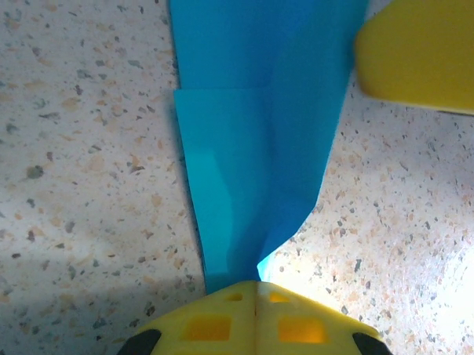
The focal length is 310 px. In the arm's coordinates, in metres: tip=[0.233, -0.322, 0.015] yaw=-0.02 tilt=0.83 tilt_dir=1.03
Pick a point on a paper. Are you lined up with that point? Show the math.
Paper: pixel (251, 117)
Spot straight below the gripper: (248, 298)
Gap right in the picture ≈ -0.003 m
Gap up in the picture ≈ 0.058 m
Picture right, in the arm's axes = (cos(yaw), sin(yaw)) = (cos(-0.02), sin(-0.02)) = (1.000, -0.020)
Picture up, in the arm's axes = (-sin(yaw), cos(yaw)) = (0.020, 1.000)
Move = gap right * picture right + gap up * picture up = -0.003 * (1.000, -0.020) + 0.058 * (0.020, 1.000) = (-0.002, 0.058) m
Target = tip + move = (0.233, -0.322) + (-0.002, 0.058) = (0.231, -0.264) m
Length of the move = sqrt((-0.002)^2 + 0.058^2) = 0.058 m
Lined up (within 0.02 m)? 0.058 >= 0.02, so no
